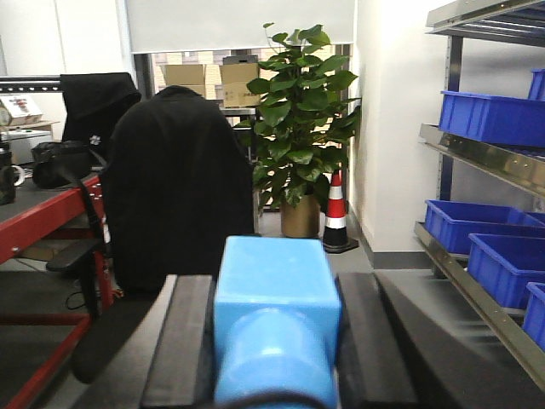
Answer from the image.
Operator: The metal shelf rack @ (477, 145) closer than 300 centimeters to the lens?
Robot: Yep
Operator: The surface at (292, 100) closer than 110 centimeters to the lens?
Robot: Nope
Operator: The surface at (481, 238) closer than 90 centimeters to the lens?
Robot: Nope
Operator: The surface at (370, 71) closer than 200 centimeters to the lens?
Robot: Nope
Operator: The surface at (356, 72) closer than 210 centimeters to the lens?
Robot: Nope
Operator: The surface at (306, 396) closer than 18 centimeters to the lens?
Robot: Yep
